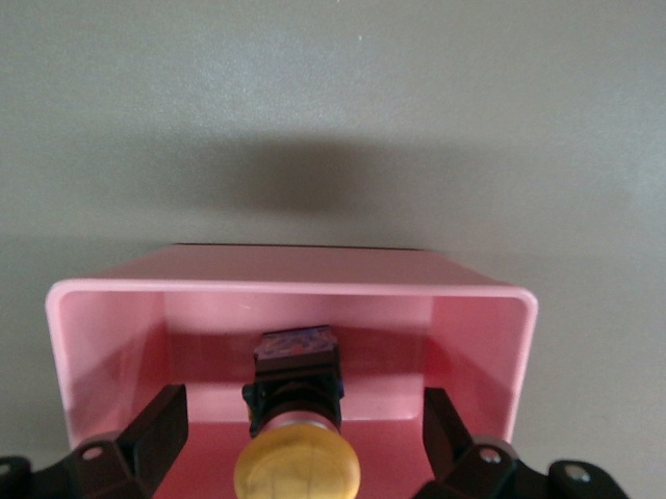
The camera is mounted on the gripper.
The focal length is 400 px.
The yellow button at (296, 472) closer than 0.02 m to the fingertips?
No.
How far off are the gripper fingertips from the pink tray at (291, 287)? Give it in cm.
6.8
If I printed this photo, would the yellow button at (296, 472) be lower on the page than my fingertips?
Yes.
